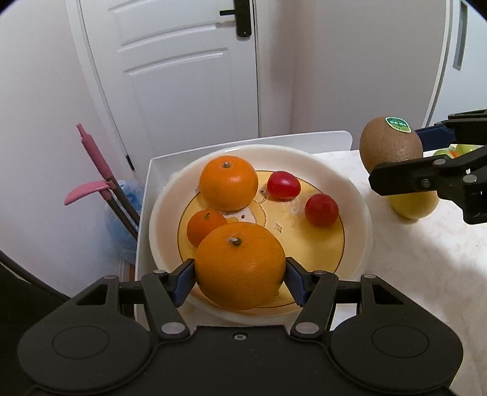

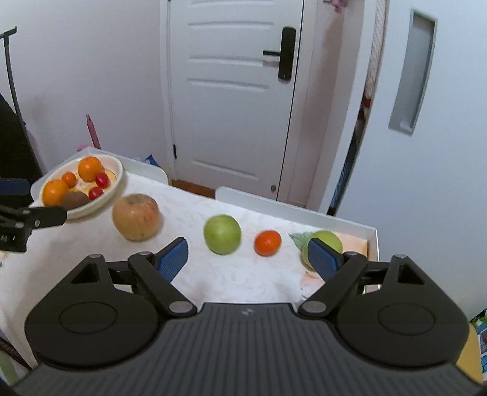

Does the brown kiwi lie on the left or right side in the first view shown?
right
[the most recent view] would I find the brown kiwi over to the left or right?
left
